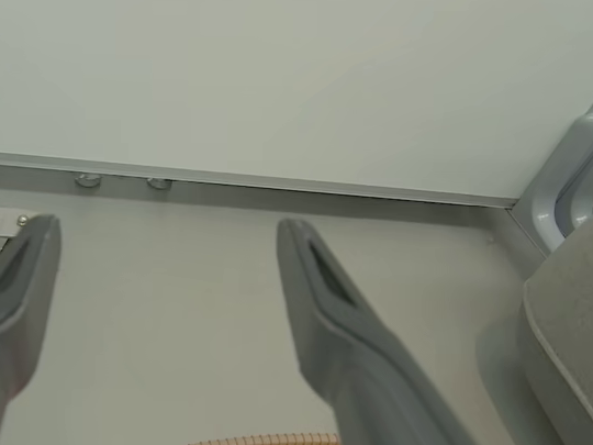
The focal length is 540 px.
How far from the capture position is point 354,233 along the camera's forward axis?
2.813ft

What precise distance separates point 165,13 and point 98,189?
0.30 metres

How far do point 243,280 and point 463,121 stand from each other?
36.2cm

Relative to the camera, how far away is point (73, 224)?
680 millimetres

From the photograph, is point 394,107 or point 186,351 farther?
point 394,107

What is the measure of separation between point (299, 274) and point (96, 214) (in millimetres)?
680

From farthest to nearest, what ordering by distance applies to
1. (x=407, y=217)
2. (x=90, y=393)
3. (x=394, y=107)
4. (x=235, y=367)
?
(x=407, y=217) > (x=394, y=107) > (x=235, y=367) > (x=90, y=393)

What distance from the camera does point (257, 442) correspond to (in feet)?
1.30

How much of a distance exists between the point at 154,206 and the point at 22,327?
70.8cm

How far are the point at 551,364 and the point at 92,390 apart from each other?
18.54 inches

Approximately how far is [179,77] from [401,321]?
0.42 metres

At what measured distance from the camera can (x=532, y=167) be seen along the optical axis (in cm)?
87.5

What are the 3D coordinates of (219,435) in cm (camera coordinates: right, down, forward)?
(-7.7, 21.7, 54.6)

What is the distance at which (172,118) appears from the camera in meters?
0.66

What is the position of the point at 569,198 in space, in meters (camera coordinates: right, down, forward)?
(0.398, -0.038, 0.918)

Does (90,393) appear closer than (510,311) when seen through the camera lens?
Yes

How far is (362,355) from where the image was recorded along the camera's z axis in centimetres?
8.0

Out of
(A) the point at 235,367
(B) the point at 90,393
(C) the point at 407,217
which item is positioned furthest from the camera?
(C) the point at 407,217

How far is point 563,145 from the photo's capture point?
2.782ft

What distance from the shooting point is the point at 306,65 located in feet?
2.16

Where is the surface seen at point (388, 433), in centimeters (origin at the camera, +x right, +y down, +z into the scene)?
(1.1, 2.6, 7.1)

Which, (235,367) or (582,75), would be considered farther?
(582,75)

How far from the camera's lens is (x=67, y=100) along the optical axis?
59.8 centimetres
